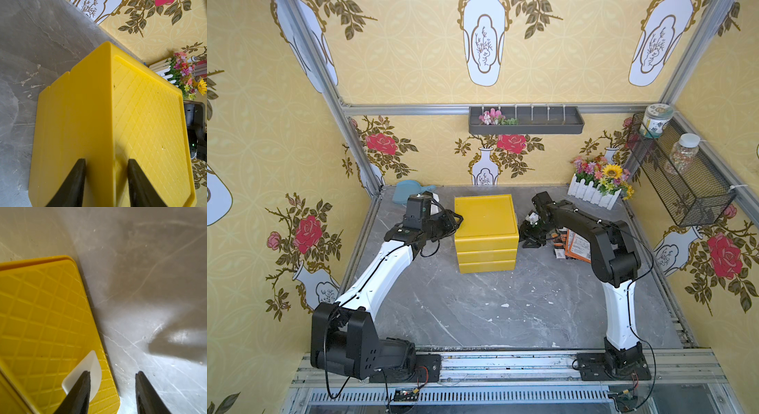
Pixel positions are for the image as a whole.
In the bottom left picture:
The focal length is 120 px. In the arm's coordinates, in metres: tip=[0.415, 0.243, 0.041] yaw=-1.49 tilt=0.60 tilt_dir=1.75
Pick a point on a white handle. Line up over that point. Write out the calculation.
White handle: at (94, 361)
Spot straight below the gripper: (127, 351)
Gap right in the image ~ -0.021 m
Gap up in the image ~ -0.001 m
Image right, in the arm's axes = (cos(yaw), sin(yaw)) = (cos(-1.49), sin(-1.49)) = (0.081, -0.997)
Image up, in the arm's axes = (-sin(yaw), cos(yaw)) = (0.997, 0.081)
Move = gap right * image right + gap up * image up = -0.021 * (0.081, -0.997) + (-0.001) * (0.997, 0.081) = (-0.003, 0.021) m
New position = tip + move = (0.415, 0.243) + (-0.003, 0.021) = (0.412, 0.264) m
Length of the move = sqrt((-0.003)**2 + 0.021**2) = 0.021 m
Lined up before moving (within 0.02 m)? 0.021 >= 0.02, so no
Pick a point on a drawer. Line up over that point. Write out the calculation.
Drawer: at (31, 314)
Spot straight below the gripper: (127, 351)
Gap right in the image ~ -0.045 m
Gap up in the image ~ 0.053 m
Image right, in the arm's axes = (cos(yaw), sin(yaw)) = (cos(-1.49), sin(-1.49)) = (0.081, -0.997)
Image up, in the arm's axes = (-sin(yaw), cos(yaw)) = (0.997, 0.081)
Move = gap right * image right + gap up * image up = -0.045 * (0.081, -0.997) + 0.053 * (0.997, 0.081) = (0.049, 0.049) m
New position = tip + move = (0.415, 0.243) + (0.049, 0.049) = (0.464, 0.292) m
Length of the move = sqrt(0.049**2 + 0.049**2) = 0.069 m
Lined up before moving (within 0.02 m)? 0.069 >= 0.02, so no
